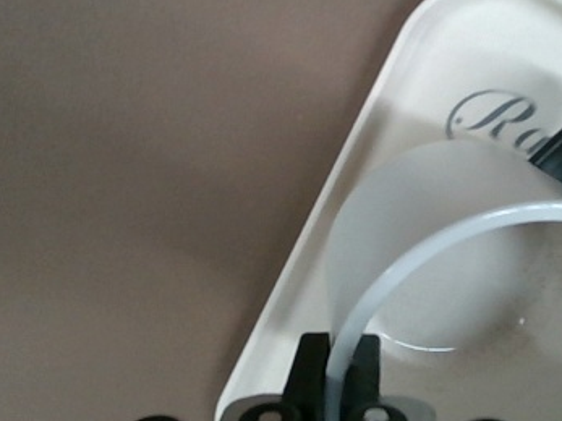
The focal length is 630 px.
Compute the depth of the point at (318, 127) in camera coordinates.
226 mm
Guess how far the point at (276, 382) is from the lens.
255 mm
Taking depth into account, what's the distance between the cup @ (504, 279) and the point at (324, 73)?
97 mm
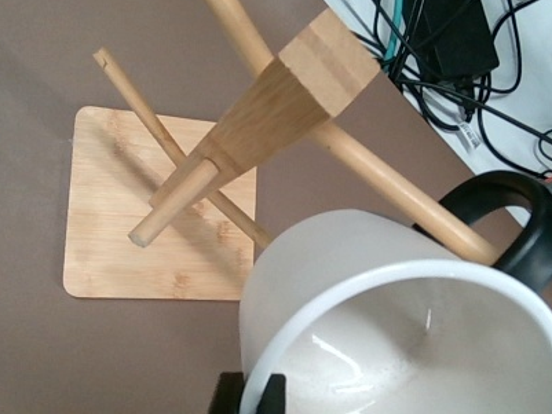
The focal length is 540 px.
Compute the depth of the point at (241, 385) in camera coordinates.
153 mm
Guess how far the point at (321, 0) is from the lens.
544 mm
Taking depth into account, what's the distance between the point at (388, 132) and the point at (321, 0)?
151 mm
